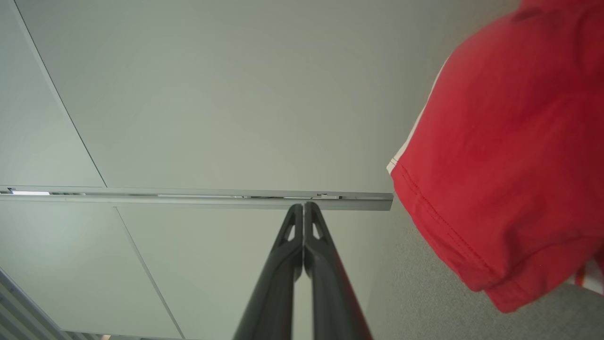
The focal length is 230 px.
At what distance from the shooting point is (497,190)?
0.122 meters

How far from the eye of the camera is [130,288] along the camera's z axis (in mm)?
1060

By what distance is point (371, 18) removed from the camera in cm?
53.8

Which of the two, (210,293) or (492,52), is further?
(210,293)

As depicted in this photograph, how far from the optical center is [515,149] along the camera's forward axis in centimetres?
11.5

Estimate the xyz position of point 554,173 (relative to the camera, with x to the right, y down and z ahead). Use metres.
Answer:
(0.113, -0.006, 0.099)

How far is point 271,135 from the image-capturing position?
27.23 inches

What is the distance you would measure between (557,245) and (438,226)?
63mm

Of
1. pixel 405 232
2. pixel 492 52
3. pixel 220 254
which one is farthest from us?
pixel 220 254

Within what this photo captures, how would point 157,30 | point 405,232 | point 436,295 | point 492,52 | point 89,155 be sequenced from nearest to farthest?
point 492,52 < point 436,295 < point 405,232 < point 157,30 < point 89,155

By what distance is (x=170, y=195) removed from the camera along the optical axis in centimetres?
81.3

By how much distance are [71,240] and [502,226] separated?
1.395 meters

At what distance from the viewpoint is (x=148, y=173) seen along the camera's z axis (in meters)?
0.769

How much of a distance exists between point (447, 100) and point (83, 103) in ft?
2.974

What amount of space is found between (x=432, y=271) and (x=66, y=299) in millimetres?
1538

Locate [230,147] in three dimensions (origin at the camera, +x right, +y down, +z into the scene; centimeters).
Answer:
(-22.0, -12.5, 71.5)

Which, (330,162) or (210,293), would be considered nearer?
(330,162)

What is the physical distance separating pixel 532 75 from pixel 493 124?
2.8cm

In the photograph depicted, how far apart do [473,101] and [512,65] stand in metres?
0.026

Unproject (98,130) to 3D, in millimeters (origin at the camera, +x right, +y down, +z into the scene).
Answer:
(-623, -175, 697)

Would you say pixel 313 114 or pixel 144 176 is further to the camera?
pixel 144 176

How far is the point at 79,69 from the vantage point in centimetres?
60.7

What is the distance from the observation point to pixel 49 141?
2.364 ft
